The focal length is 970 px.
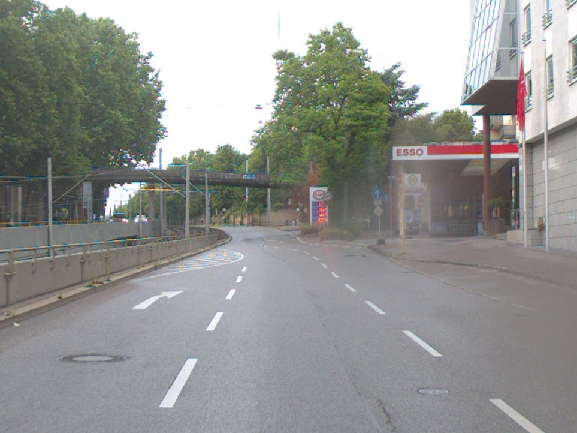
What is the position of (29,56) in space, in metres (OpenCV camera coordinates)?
(-20.58, -12.14, 77.62)

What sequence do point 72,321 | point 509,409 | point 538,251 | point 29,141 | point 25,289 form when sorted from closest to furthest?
point 509,409, point 72,321, point 25,289, point 538,251, point 29,141

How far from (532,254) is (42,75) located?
52444 millimetres

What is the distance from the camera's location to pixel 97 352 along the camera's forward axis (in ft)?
38.7

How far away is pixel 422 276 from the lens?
30545 millimetres

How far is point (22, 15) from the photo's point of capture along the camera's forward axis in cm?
7760

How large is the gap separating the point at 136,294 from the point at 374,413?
1386 centimetres

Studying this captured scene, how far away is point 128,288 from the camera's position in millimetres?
23749

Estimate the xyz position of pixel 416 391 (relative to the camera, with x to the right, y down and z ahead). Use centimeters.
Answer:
(122, 159, 918)

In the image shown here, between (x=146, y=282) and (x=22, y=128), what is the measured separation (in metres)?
53.5

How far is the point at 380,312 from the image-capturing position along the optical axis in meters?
17.8

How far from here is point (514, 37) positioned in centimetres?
4569

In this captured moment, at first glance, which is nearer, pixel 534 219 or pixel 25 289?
pixel 25 289

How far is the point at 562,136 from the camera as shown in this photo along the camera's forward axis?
3911 centimetres

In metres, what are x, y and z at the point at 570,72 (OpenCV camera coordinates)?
(10.73, -5.20, 36.52)

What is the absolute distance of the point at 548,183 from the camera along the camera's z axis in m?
41.0

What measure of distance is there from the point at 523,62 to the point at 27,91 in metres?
45.9

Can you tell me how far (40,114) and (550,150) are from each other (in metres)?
47.8

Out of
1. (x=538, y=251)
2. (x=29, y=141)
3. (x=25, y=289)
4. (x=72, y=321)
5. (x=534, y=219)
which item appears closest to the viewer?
(x=72, y=321)

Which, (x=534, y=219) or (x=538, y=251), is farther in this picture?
(x=534, y=219)

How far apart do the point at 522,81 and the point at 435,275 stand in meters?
13.6

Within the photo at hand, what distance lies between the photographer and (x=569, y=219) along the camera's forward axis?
126 ft
